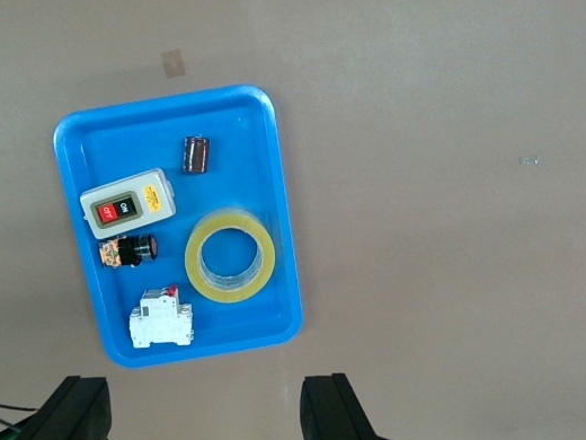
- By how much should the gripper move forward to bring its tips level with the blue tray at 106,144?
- The blue tray at 106,144 is 39.1 centimeters ahead.
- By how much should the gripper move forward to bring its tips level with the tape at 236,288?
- The tape at 236,288 is 38.0 centimeters ahead.
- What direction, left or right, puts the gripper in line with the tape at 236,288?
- Right, I think.
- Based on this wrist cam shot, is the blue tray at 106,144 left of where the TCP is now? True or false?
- True.
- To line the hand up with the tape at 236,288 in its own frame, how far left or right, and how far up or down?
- It's 1.3 centimeters right and 3.9 centimeters down in the gripper's frame.
